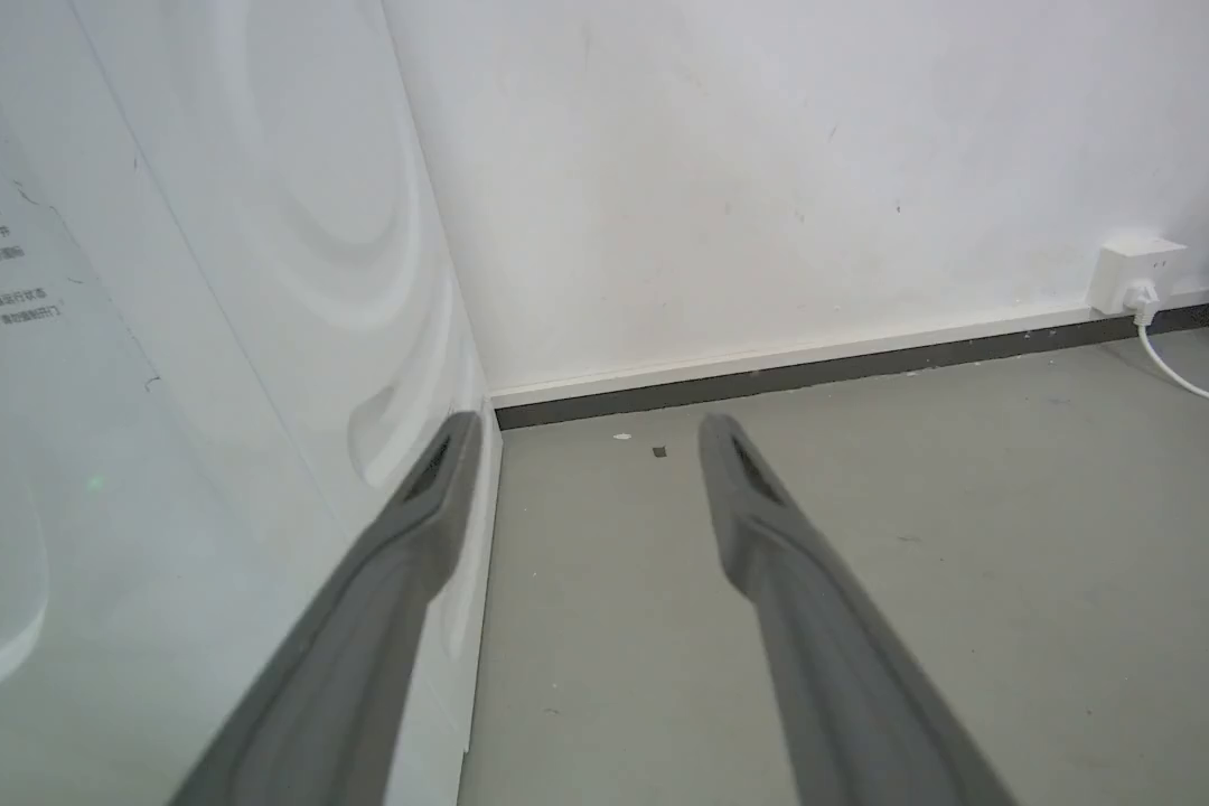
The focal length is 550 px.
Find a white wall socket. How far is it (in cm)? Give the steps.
Position in the image: (1136, 255)
Edges: (1097, 263), (1171, 288)
Span in pixels = √((1171 - 1097)² + (288 - 263)²) = 78 px
Actual span ≈ 9.9 cm
Distance from the camera = focal length · actual span / span in pixels = 550 · 9.9 / 78 = 69.8 cm
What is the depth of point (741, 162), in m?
0.647
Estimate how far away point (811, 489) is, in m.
0.660
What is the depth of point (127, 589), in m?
0.251
